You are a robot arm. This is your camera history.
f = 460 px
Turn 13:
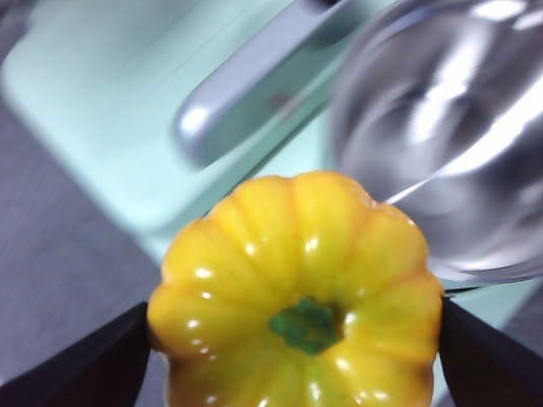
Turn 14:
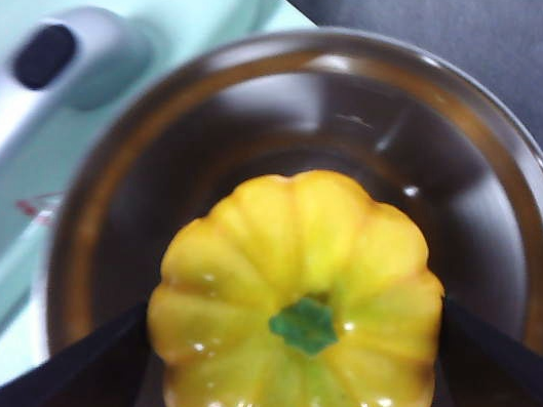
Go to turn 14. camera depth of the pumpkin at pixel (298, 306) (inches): 4
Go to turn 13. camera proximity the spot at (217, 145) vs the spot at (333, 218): spot at (333, 218)
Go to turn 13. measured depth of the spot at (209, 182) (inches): 11
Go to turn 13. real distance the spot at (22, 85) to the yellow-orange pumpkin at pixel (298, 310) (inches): 11
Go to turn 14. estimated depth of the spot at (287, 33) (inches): 5
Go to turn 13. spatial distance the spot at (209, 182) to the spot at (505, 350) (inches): 8
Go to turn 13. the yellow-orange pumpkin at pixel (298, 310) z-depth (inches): 4
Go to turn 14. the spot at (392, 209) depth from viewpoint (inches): 4
